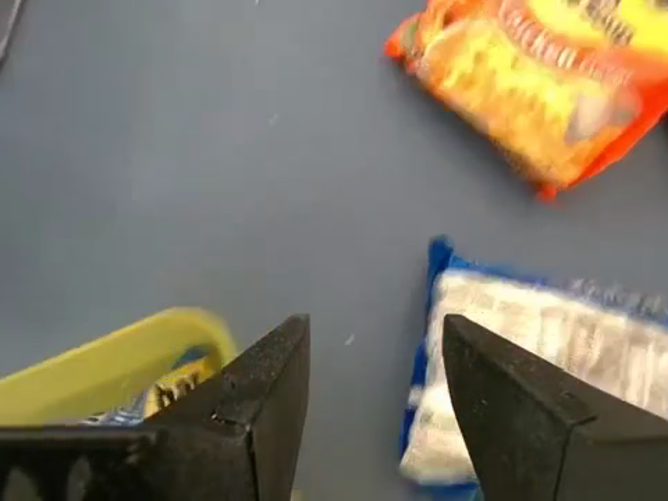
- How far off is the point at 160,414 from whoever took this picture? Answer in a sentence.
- The camera's distance to the point at 160,414 comes out to 0.061 m.
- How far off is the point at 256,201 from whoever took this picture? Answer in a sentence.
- The camera's distance to the point at 256,201 comes out to 0.242 m.
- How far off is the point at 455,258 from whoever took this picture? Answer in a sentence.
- The camera's distance to the point at 455,258 comes out to 0.215 m.
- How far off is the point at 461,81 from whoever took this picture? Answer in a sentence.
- The camera's distance to the point at 461,81 comes out to 0.230 m.
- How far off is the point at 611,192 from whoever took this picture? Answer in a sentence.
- The camera's distance to the point at 611,192 comes out to 0.247 m.
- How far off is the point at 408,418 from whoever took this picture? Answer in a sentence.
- The camera's distance to the point at 408,418 comes out to 0.199 m.
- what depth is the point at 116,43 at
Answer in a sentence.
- The camera sees the point at 116,43 at a depth of 0.260 m.
